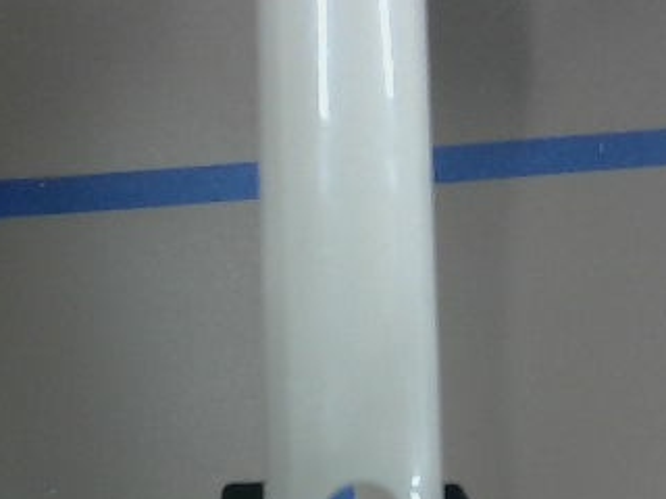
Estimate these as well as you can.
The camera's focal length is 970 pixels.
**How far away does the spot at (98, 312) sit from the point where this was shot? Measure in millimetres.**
257 mm

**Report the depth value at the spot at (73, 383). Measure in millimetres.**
264 mm

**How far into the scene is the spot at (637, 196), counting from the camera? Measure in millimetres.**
266 mm

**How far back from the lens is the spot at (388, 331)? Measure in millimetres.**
139 mm

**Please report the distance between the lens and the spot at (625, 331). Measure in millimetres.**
280 mm

